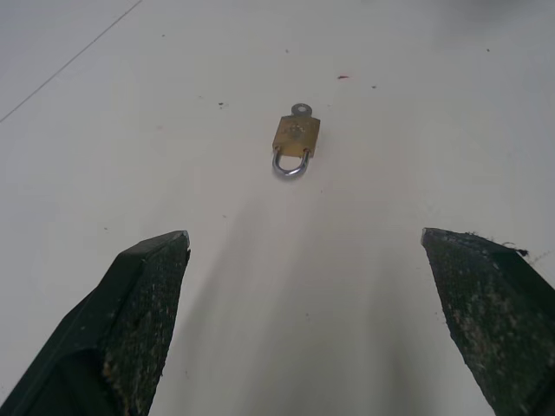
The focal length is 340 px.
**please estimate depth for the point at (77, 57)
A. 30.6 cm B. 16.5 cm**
A.

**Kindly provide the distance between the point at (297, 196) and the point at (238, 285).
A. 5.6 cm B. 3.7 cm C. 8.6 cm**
A.

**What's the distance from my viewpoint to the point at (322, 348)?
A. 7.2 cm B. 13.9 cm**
B.

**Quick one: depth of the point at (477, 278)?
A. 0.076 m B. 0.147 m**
A.

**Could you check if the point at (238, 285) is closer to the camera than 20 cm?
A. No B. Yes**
B.

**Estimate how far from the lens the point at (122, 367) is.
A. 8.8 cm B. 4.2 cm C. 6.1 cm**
C.

